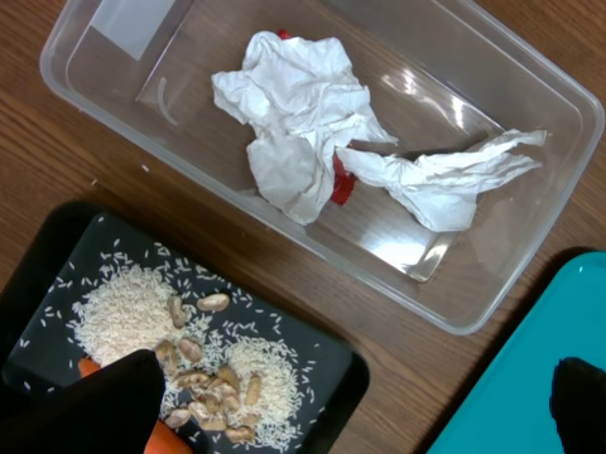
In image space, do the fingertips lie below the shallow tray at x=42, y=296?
Yes
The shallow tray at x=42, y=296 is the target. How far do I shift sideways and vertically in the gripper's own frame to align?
Left 256 millimetres and down 121 millimetres
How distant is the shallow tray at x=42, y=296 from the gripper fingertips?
~345 millimetres
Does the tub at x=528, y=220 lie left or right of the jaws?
Right
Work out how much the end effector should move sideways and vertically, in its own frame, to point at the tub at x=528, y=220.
Right 120 millimetres and down 51 millimetres
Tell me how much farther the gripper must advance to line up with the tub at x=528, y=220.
~194 millimetres
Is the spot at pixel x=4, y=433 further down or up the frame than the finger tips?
Down
